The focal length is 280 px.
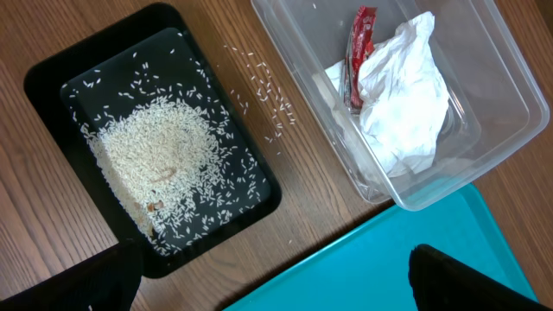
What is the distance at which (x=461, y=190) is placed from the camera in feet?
1.25

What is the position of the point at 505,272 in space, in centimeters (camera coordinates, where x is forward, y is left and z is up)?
(39.0, -31.8, -16.2)

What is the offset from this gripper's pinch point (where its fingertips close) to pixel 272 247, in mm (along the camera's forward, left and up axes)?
(266, 6, -83)

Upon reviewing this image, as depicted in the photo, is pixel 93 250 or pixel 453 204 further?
pixel 453 204

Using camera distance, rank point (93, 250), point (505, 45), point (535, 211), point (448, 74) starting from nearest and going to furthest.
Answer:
point (505, 45) < point (93, 250) < point (448, 74) < point (535, 211)

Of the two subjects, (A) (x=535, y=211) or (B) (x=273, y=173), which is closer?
(B) (x=273, y=173)

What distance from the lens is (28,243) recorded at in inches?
12.98

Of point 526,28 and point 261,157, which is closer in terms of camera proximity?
point 261,157

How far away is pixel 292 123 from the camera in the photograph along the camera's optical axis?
36.3 centimetres

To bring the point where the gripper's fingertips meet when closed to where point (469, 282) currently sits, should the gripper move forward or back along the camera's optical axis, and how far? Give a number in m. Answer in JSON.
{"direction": "back", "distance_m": 0.027}

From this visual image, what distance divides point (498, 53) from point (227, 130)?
1.014ft

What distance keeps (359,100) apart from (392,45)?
0.08 meters

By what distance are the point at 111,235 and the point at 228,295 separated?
6.38 inches

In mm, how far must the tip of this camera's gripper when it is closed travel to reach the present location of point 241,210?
266

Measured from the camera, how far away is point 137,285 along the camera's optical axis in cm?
9.4

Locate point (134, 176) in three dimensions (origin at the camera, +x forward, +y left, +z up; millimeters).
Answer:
(341, 176, -24)

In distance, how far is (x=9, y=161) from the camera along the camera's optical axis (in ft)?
1.07

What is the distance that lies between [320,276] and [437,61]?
0.32 meters

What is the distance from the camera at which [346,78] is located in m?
0.35

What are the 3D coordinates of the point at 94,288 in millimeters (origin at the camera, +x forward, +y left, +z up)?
(71, 47, -34)

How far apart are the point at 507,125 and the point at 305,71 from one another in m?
0.24

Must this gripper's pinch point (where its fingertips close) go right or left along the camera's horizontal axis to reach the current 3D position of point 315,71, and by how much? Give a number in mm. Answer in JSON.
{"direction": "right", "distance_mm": 43}

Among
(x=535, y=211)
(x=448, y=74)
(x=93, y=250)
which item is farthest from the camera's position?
(x=535, y=211)

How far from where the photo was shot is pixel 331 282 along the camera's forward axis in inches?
14.46

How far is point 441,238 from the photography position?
38.2 cm

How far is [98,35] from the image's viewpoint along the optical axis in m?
0.32

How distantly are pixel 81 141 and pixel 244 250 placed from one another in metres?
0.24
